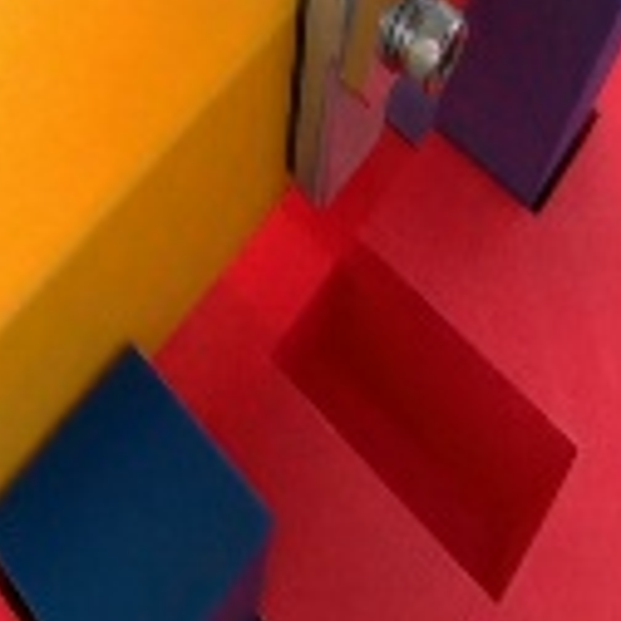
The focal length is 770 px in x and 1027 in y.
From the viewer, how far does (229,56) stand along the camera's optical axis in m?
0.106

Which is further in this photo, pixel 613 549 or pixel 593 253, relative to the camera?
pixel 593 253

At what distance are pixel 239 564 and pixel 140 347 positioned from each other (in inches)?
1.25

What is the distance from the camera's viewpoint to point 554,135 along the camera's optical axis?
0.184 meters

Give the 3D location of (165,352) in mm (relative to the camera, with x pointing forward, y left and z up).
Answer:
(176, 34, -7)

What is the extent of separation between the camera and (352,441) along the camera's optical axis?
21.9 centimetres

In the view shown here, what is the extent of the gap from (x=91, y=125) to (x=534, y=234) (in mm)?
131

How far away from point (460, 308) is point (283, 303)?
0.141 ft

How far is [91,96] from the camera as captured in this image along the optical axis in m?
0.101

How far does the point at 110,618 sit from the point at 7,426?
0.024 m

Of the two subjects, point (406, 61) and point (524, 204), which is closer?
point (406, 61)

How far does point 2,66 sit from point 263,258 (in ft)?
0.344

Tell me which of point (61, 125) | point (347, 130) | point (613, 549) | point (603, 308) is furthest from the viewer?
point (603, 308)

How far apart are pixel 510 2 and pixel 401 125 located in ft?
0.165

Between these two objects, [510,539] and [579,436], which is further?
[510,539]

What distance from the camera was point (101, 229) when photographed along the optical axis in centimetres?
9.4

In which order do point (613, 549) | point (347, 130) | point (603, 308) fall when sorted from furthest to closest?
point (603, 308)
point (613, 549)
point (347, 130)

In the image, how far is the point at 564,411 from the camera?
0.182 m

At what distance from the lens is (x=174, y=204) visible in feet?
0.355

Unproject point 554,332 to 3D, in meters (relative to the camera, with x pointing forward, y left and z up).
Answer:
(0.189, -0.056, -0.003)

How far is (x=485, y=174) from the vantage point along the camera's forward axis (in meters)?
0.204

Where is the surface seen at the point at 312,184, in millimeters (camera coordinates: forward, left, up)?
(132, 0, 16)

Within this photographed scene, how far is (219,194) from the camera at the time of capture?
120 mm
